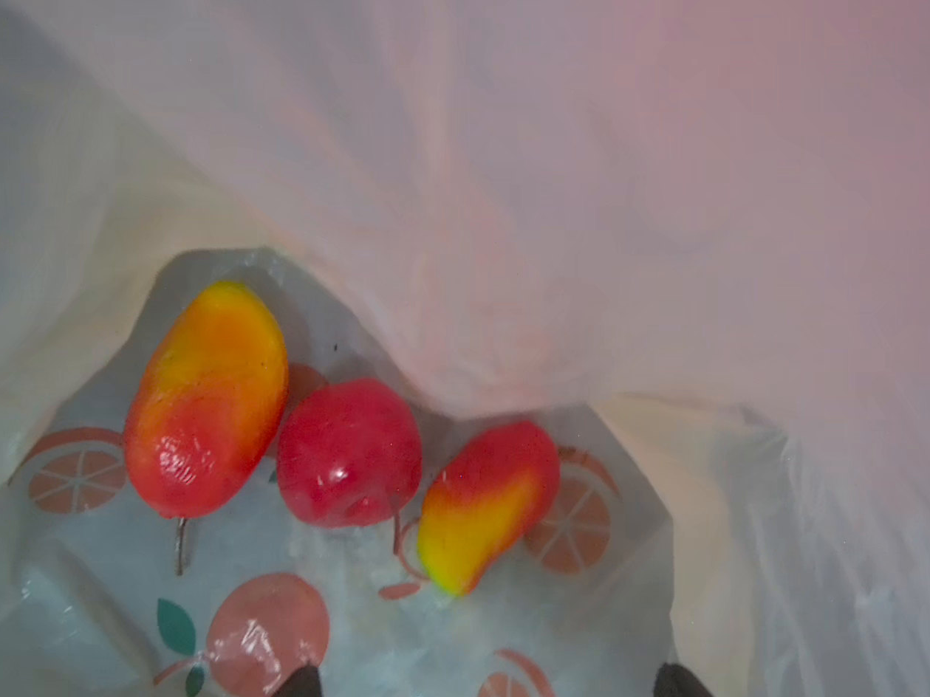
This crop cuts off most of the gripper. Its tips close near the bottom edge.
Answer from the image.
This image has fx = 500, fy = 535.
Which way should the end effector shift to line up with the red fruit, left or right?
A. right
B. left
B.
How far ahead of the fingertips is the red fruit, measured along the gripper's pointing direction?
A. 4.2 inches
B. 2.0 inches
C. 8.9 inches
D. 0.9 inches
A.
